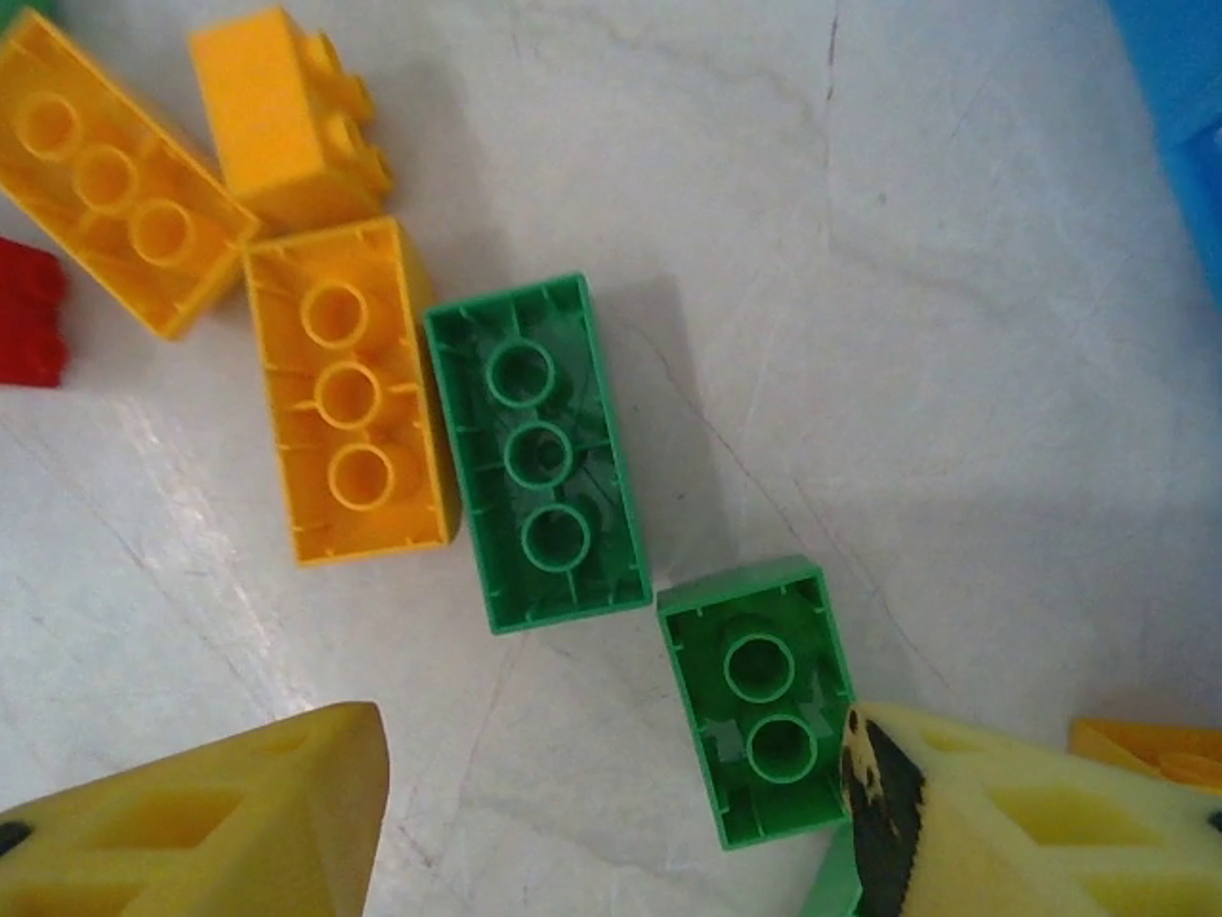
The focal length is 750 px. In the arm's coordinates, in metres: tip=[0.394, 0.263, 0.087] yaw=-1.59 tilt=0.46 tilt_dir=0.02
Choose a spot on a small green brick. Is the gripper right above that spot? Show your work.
Small green brick: pixel (757, 702)
Going straight down, the gripper lands at: (620, 621)
Gap right in the image ≈ 0.026 m
Gap up in the image ≈ -0.011 m
Image right, in the arm's axes = (cos(yaw), sin(yaw)) = (cos(-1.59), sin(-1.59)) = (-0.019, -1.000)
Image up, in the arm's axes = (-sin(yaw), cos(yaw)) = (1.000, -0.019)
Move = gap right × image right + gap up × image up = 0.026 × (-0.019, -1.000) + (-0.011) × (1.000, -0.019) = (-0.011, -0.026) m
Target = tip + move = (0.394, 0.263) + (-0.011, -0.026) = (0.383, 0.237) m
Distance to move = √((-0.011)² + (-0.026)²) = 0.028 m
Lined up (within 0.02 m)? 0.028 ≥ 0.02, so no
